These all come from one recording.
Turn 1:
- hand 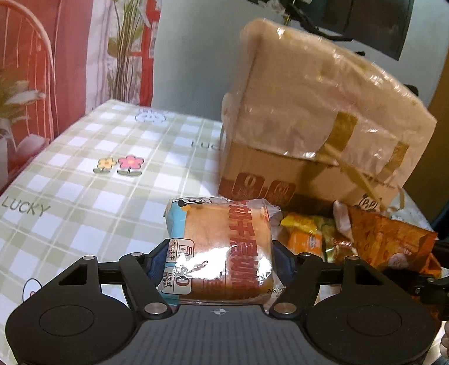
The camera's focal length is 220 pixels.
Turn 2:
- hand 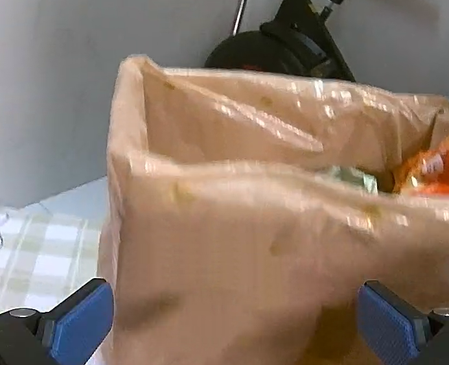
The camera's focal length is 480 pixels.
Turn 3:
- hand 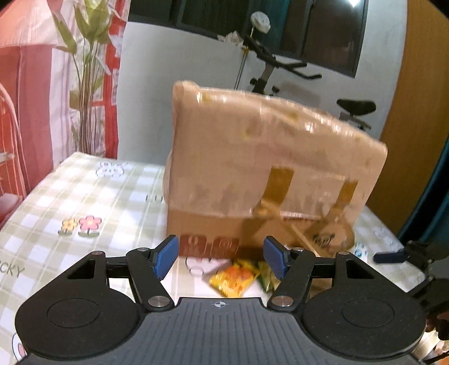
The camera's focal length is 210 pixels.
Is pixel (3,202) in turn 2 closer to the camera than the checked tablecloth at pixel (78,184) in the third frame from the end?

no

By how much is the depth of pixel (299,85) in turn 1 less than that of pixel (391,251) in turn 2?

0.030 m

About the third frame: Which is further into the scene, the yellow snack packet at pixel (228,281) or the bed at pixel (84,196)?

the bed

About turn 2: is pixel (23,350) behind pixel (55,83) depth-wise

no

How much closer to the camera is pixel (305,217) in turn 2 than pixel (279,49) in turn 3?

1.218 m

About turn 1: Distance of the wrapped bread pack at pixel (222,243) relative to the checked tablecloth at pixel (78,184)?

0.239 m

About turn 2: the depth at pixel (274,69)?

1.408 m

